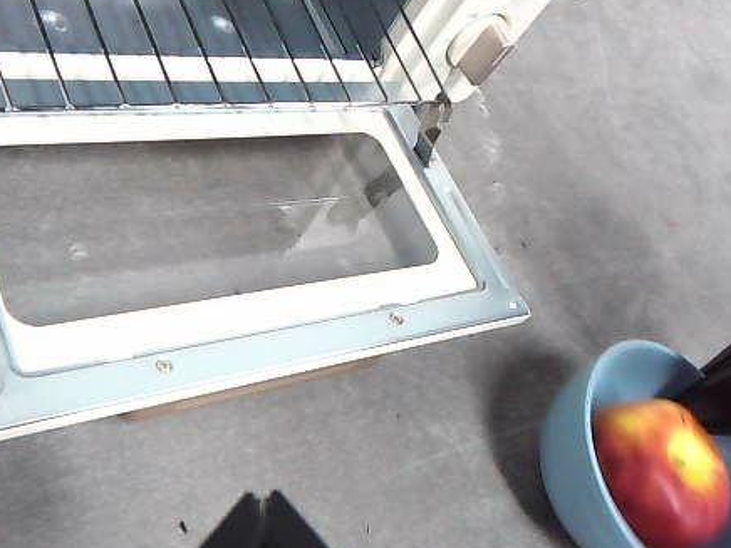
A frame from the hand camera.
**Which way is the apple from the fingertips, left or right, and how far in cm? No need to be exact.**
right: 19 centimetres

**Which way must you shift to be aligned with the bowl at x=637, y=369: left or right?**
right

